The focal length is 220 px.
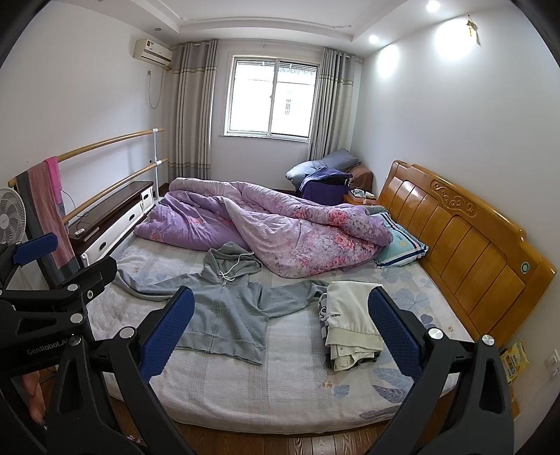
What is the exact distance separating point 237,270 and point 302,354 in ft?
1.849

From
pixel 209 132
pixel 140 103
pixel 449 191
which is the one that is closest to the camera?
pixel 449 191

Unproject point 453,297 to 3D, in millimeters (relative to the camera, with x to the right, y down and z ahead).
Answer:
(1040, 414, 914)

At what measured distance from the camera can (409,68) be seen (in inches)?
58.04

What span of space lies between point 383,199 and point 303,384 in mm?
1849

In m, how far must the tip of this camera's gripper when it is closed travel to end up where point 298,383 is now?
0.708

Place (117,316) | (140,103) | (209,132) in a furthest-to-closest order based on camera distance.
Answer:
(209,132) > (140,103) > (117,316)

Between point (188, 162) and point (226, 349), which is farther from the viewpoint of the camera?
point (188, 162)

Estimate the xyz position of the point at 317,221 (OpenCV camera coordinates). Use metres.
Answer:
(0.251, -0.044, 1.359)

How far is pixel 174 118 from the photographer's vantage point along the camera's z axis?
9.711ft

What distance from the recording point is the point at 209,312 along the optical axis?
0.851 metres

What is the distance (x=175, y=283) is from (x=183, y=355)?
402mm

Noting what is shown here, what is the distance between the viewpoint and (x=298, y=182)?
2.872m

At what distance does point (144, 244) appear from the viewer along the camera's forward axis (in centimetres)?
116.7

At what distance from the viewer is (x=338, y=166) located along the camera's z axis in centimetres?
274.4

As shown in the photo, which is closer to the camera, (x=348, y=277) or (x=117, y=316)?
(x=117, y=316)

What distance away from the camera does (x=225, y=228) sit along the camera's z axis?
4.362 ft

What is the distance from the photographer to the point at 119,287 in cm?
80.7

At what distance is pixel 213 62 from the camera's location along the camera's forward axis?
2522 mm

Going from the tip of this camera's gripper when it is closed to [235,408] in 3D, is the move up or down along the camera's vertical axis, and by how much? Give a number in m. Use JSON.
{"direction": "down", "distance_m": 0.545}

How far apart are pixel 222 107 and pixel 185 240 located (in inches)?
107.48

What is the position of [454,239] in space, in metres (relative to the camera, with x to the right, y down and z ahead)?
(1.090, 0.073, 1.007)

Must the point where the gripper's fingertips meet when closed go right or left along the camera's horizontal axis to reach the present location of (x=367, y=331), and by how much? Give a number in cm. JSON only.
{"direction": "right", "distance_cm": 34.1}

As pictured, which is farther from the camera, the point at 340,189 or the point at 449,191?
the point at 340,189

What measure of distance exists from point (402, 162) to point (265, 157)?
2.256 metres

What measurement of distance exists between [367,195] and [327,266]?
1606 millimetres

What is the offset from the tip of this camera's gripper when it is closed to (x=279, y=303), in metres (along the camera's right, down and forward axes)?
(0.004, 0.316, 0.831)
